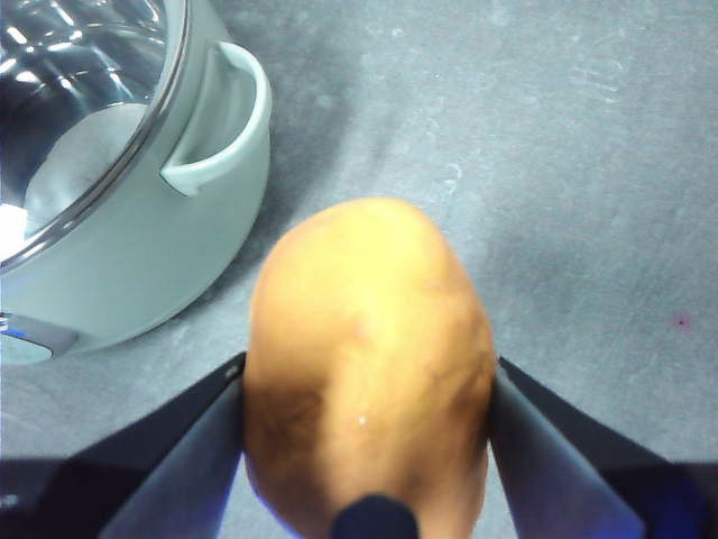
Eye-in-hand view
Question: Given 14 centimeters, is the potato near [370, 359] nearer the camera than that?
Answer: Yes

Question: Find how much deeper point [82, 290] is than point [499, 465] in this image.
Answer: Roughly 12.3 centimeters

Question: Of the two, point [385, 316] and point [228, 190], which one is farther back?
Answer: Point [228, 190]

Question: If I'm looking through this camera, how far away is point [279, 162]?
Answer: Roughly 36.1 centimeters

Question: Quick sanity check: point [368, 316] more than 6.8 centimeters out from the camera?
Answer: Yes

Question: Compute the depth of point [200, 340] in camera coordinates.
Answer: Roughly 32.8 centimeters

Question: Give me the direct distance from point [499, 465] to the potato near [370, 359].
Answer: Roughly 4.7 centimeters

